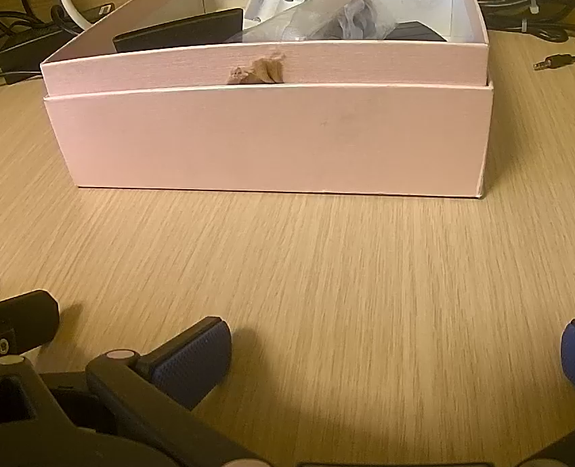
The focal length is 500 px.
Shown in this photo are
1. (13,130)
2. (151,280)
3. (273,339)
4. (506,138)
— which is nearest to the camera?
(273,339)

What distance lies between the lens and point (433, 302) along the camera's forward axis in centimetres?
16.5

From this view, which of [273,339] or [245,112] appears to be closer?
[273,339]

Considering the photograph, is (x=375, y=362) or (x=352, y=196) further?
(x=352, y=196)

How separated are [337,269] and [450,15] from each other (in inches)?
8.15

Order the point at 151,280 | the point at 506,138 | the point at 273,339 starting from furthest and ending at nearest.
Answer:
the point at 506,138 → the point at 151,280 → the point at 273,339

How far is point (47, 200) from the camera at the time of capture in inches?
9.60

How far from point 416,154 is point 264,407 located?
0.110 m

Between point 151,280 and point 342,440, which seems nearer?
point 342,440

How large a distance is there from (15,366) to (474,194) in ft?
0.580

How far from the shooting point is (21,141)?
300 millimetres

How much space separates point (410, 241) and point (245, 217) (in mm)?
69

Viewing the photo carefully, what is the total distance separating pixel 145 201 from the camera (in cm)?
22.9

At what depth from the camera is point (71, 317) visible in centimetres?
18.2

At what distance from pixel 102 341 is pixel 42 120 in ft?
0.704

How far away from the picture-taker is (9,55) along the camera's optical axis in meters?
0.374

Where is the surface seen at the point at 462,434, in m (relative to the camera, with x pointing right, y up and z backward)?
(0.047, -0.057, -0.128)

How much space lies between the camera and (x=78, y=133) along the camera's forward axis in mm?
221

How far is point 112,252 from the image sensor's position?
207mm

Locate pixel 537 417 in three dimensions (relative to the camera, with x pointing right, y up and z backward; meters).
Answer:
(0.069, -0.054, -0.126)

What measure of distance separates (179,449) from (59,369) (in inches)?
4.32

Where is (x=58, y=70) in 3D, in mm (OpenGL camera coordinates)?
(-106, 70, -203)

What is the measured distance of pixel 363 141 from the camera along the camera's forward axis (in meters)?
0.191
